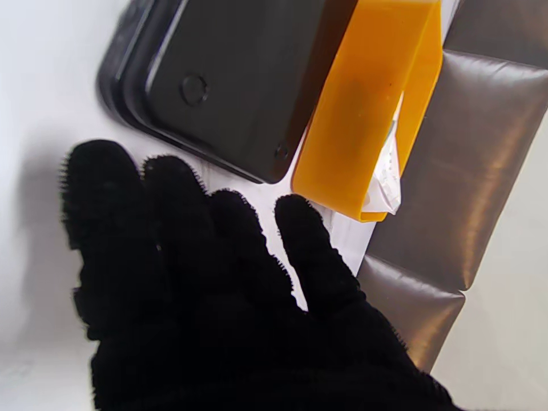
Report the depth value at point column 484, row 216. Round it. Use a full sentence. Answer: From the viewpoint of this photo, point column 484, row 216 is 46 cm away.
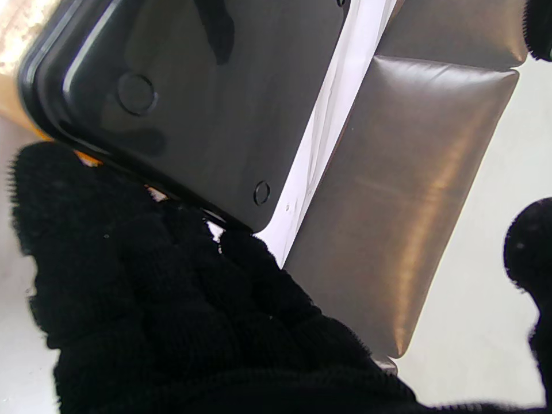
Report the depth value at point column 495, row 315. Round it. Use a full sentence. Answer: From the viewpoint of this photo, point column 495, row 315 is 31 cm away.
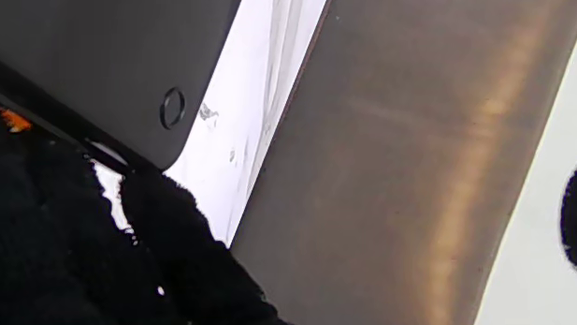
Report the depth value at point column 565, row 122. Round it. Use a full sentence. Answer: From the viewpoint of this photo, point column 565, row 122 is 37 cm away.
